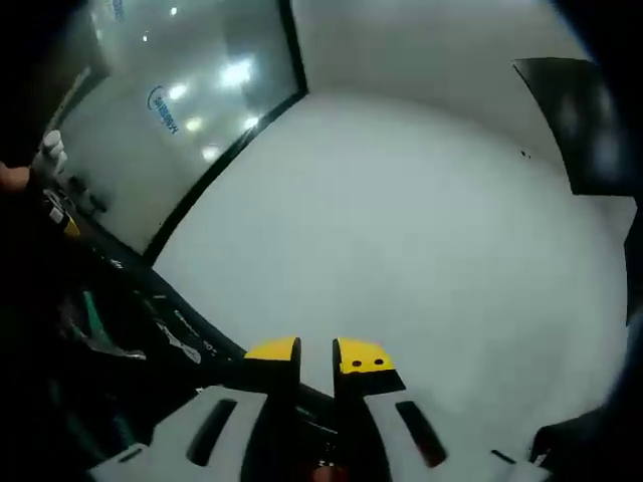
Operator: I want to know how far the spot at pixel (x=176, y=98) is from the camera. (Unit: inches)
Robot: around 24.0in
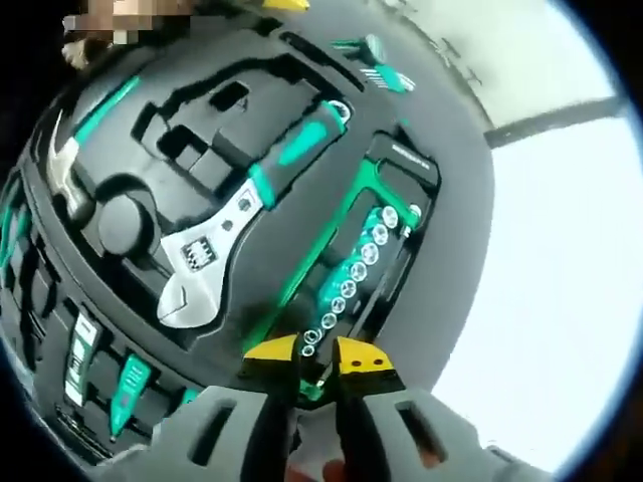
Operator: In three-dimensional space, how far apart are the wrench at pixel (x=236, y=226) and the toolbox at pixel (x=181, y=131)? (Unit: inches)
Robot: around 3.3in
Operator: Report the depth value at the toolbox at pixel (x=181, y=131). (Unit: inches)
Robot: around 4.3in
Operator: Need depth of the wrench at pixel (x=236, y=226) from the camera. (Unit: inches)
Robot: around 4.5in
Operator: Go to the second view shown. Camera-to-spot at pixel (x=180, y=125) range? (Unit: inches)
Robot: around 4.2in
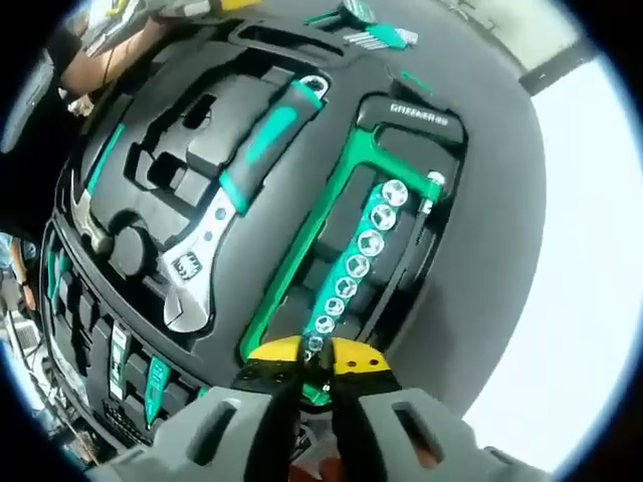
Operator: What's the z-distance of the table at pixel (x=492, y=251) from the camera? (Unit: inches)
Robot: around 6.9in
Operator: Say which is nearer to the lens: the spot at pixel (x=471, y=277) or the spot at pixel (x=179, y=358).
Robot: the spot at pixel (x=179, y=358)
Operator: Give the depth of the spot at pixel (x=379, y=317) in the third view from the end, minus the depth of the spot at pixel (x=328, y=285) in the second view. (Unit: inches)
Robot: 16.9in
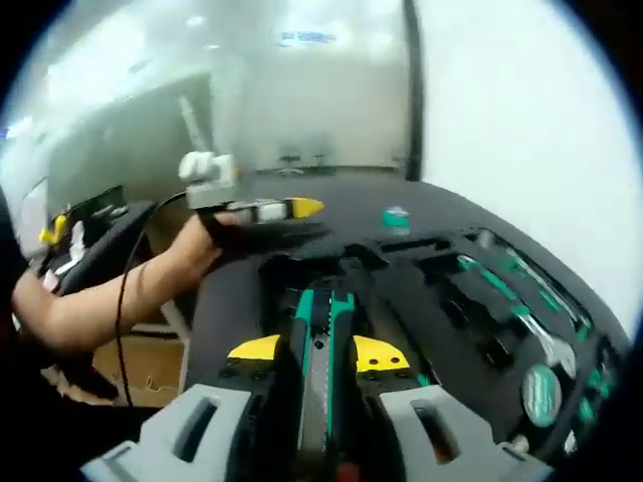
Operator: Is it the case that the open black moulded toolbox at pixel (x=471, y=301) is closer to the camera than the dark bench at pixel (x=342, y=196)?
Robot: yes
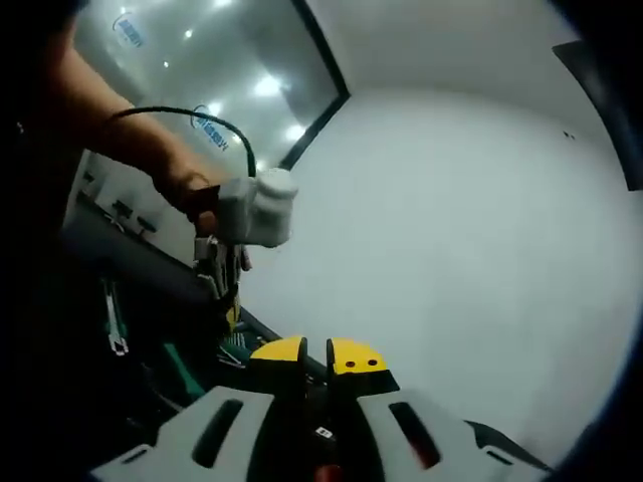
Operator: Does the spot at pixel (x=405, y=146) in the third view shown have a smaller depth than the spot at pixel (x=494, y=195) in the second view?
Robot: yes
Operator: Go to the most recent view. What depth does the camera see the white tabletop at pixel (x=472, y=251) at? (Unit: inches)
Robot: around 21.3in
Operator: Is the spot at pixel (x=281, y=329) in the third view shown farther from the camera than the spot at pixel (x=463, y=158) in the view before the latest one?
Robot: no
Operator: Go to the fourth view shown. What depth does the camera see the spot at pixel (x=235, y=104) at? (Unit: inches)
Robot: around 21.4in
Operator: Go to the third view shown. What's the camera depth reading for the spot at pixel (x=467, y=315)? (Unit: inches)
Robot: around 6.5in
